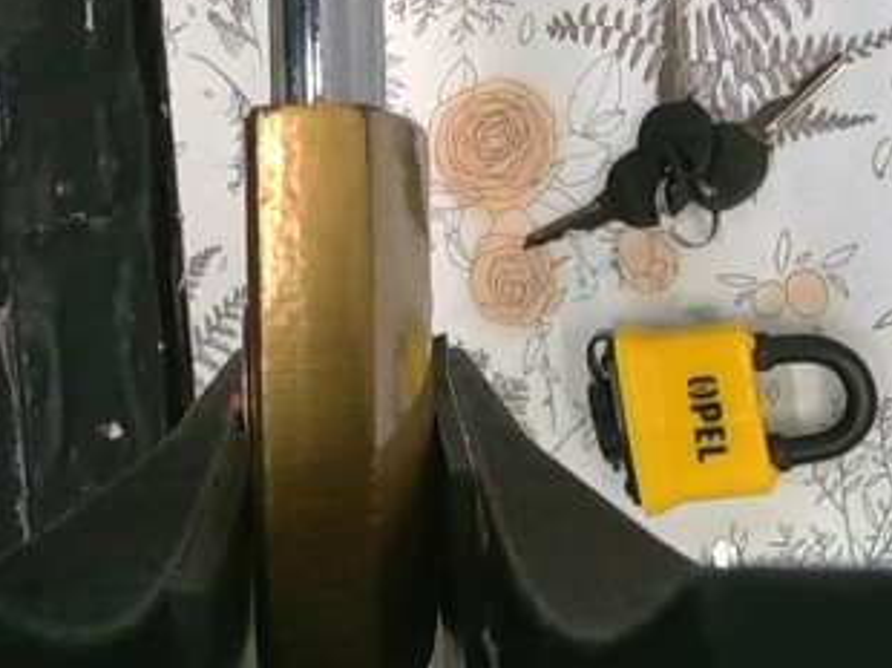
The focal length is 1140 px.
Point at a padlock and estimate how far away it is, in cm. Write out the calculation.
Pixel: (674, 398)
Edges: (593, 423), (875, 414)
Span in pixels = √((875 - 593)² + (423 - 414)²) = 282 px
Real span ≈ 7.2 cm
Distance = focal length × real span / span in pixels = 1140 × 7.2 / 282 = 29.1 cm
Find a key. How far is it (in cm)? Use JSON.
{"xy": [732, 179], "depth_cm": 31.0}
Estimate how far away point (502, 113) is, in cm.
34.4
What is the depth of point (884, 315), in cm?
29.8
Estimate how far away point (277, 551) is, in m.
0.096
